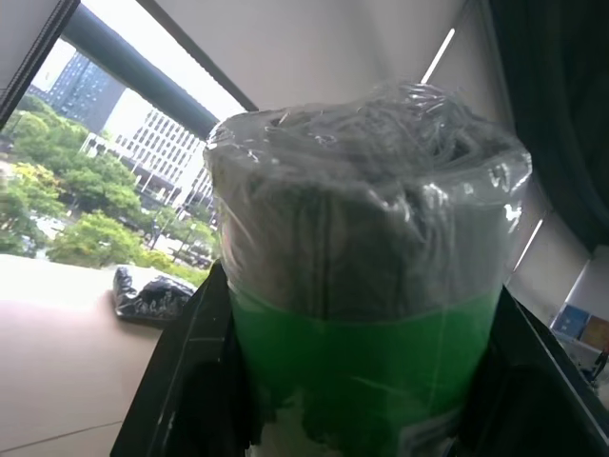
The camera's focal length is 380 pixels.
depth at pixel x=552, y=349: 2.4 in
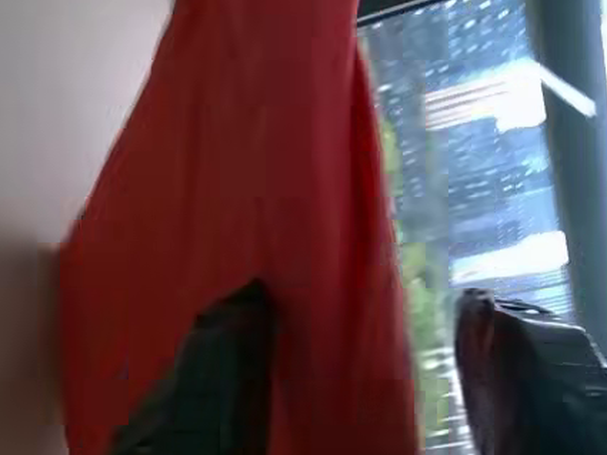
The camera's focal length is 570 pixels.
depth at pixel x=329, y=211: 3.4 in
